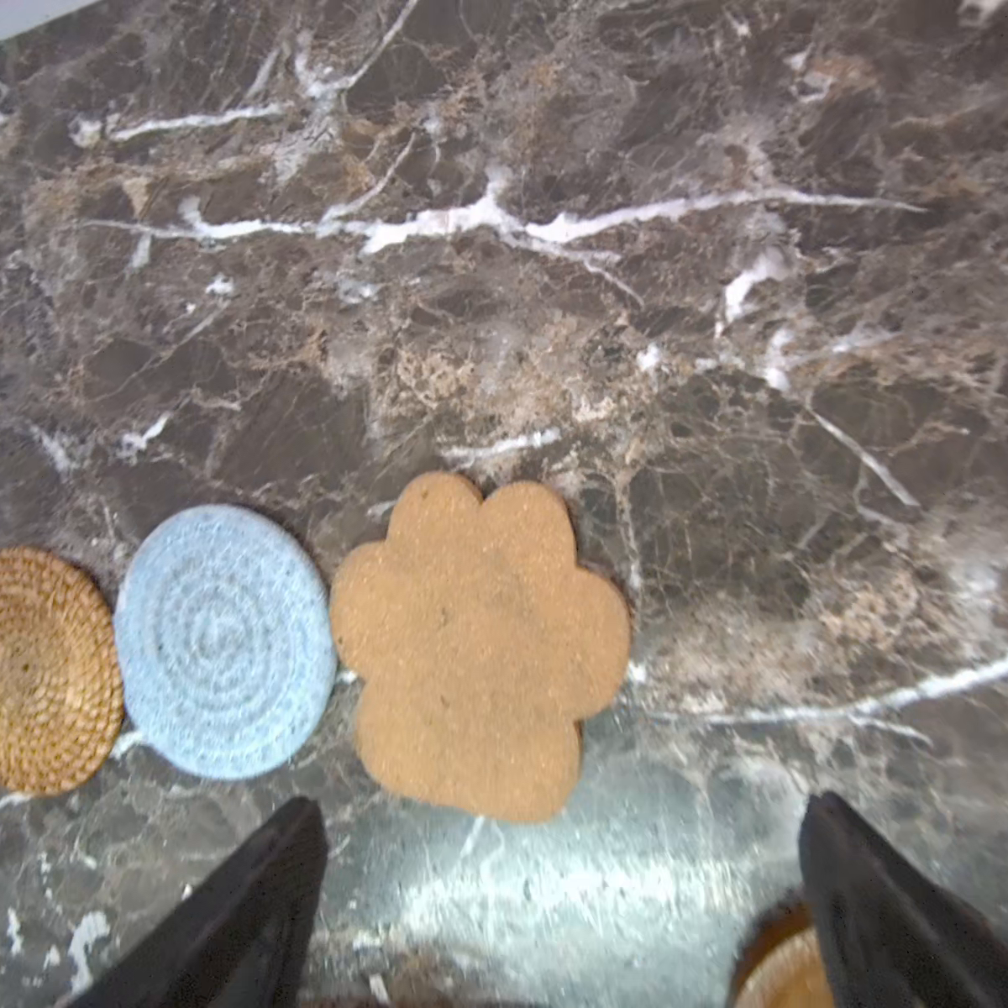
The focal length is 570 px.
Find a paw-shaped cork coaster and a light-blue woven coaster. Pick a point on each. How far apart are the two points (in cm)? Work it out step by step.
Paw-shaped cork coaster: pixel (482, 645), depth ≈ 21.3 cm
Light-blue woven coaster: pixel (226, 641), depth ≈ 23.5 cm
Difference in the image plane ≈ 11.0 cm
Depth difference = 23.5 - 21.3 = 2.2 cm
Straight-line distance = √(difference in the image plane² + depth difference²) = √(11.0² + 2.2²) = 11.2 cm
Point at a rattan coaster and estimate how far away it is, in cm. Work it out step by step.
Location: (28, 670)
Edge pixels: (7, 548), (47, 796)
Span in pixels = √((47 - 7)² + (796 - 548)²) = 251 px
Actual span ≈ 10.8 cm
Depth = focal length · actual span / span in pixels = 570 · 10.8 / 251 = 24.5 cm
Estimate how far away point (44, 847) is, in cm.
26.7
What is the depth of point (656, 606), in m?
0.205
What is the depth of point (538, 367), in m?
0.210
